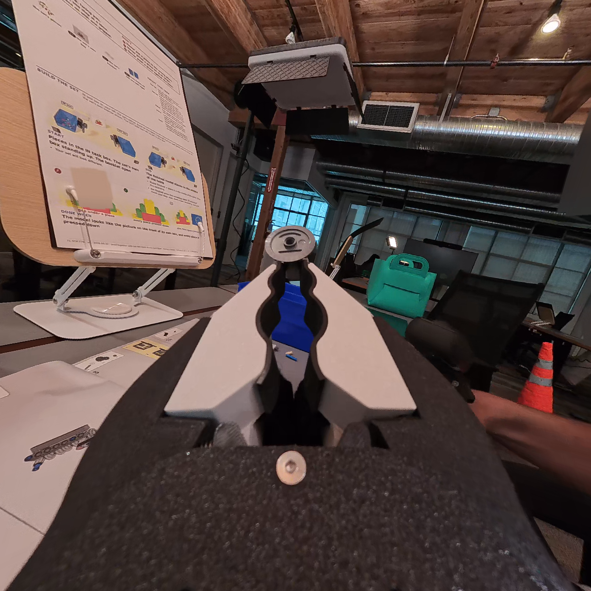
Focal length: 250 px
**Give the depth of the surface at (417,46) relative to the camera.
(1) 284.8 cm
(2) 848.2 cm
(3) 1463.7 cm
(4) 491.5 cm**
(1) 284.8 cm

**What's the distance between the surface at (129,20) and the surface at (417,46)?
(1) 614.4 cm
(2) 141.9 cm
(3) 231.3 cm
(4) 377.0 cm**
(4) 377.0 cm

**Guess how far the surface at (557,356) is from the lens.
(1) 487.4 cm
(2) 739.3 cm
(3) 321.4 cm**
(3) 321.4 cm

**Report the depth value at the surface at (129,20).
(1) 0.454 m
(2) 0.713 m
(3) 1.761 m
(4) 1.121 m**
(1) 0.454 m

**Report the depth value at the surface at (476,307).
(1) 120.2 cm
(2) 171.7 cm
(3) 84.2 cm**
(1) 120.2 cm

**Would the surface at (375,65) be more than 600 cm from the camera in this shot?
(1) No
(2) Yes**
(1) No

